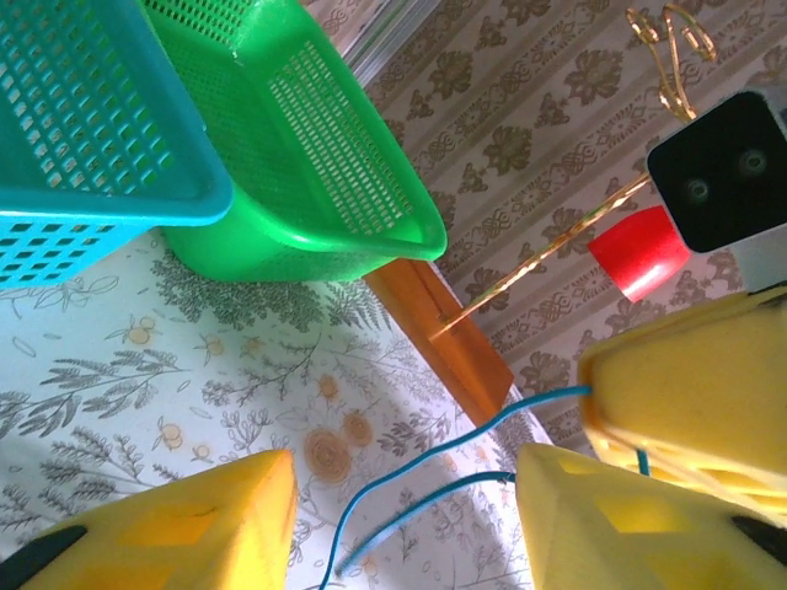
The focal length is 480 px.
Q1. Distance-wise, which is closer to the fingertips: the teal basket at column 107, row 156 or the green basket at column 332, row 203? Answer in a sentence.
A1. Closer one's the teal basket.

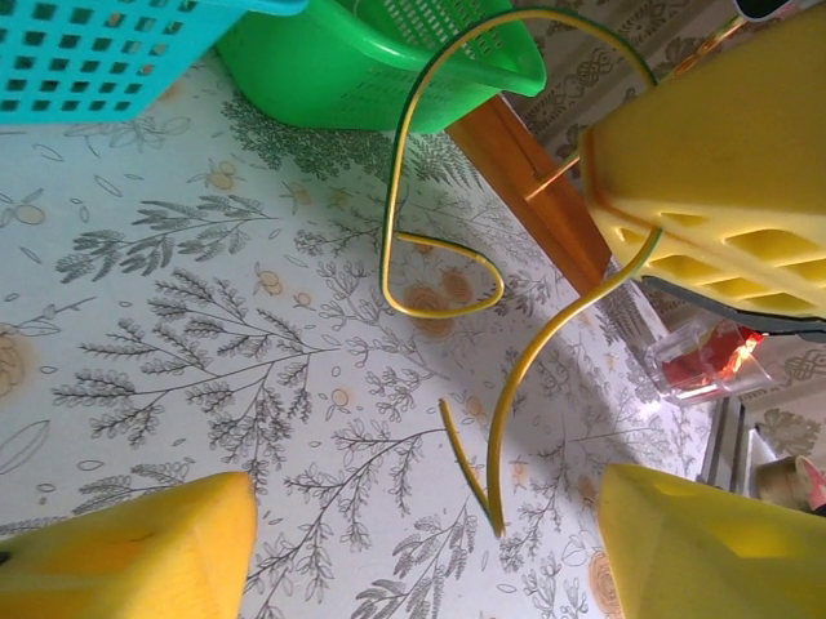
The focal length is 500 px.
Q2. Distance-wise, which is closer to the fingertips: the green basket at column 337, row 65 or the teal basket at column 81, row 61? Answer in a sentence.
A2. Closer one's the teal basket.

